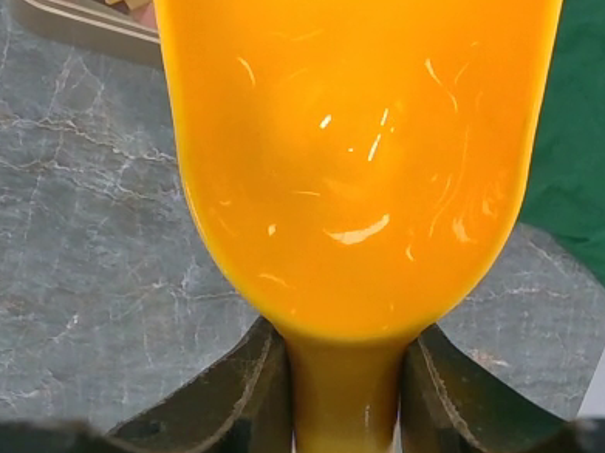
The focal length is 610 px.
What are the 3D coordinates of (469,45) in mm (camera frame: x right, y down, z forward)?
(25, -27, 88)

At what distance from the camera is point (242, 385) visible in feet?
0.306

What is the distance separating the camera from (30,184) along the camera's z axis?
278mm

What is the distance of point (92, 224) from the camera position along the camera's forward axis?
289 mm

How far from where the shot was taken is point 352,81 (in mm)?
90

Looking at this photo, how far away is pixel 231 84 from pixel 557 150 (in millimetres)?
324

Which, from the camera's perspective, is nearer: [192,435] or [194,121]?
[192,435]

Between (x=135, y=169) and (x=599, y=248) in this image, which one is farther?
(x=599, y=248)

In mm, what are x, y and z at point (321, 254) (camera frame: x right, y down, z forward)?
(3, 5, 103)

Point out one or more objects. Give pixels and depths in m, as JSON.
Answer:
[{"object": "empty orange scoop", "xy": [359, 87], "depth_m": 0.090}]

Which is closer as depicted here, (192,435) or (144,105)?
(192,435)

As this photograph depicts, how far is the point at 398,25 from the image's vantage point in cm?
8.6

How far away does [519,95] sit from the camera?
9.2cm

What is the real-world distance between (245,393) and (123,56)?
0.229 m

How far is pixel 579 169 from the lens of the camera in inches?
14.77

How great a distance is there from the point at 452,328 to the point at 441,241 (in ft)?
0.947

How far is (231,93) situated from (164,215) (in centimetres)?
21.5

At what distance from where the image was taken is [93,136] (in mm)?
286
